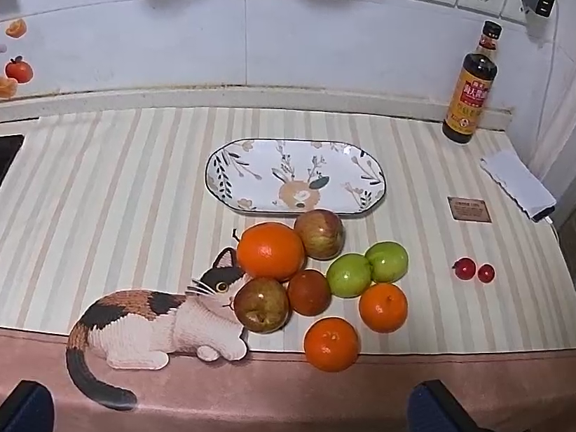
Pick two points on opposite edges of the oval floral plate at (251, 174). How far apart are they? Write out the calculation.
Actual size ≈ 27.8 cm
Opposite edges: (205, 174), (384, 180)
Size in the image = √((384 − 205)² + (180 − 174)²) = 179 px
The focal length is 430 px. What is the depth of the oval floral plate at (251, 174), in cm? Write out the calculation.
Depth = focal length × actual size ÷ size in the image = 430 × 27.8 ÷ 179 = 66.8 cm
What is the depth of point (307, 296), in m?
0.50
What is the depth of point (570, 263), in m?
0.69
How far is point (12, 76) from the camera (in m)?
0.73
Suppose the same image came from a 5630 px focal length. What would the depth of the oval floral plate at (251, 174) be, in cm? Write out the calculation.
Depth = focal length × actual size ÷ size in the image = 5630 × 27.8 ÷ 179 = 874.4 cm
